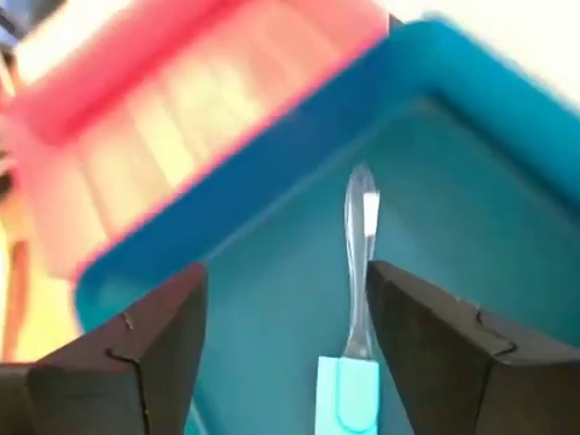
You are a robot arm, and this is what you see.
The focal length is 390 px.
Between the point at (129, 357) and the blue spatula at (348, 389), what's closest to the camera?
the point at (129, 357)
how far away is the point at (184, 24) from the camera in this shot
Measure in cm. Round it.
34cm
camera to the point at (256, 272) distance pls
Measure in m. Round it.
0.27m
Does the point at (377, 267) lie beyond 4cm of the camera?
yes
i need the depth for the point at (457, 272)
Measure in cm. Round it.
23cm
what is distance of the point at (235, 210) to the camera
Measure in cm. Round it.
26cm
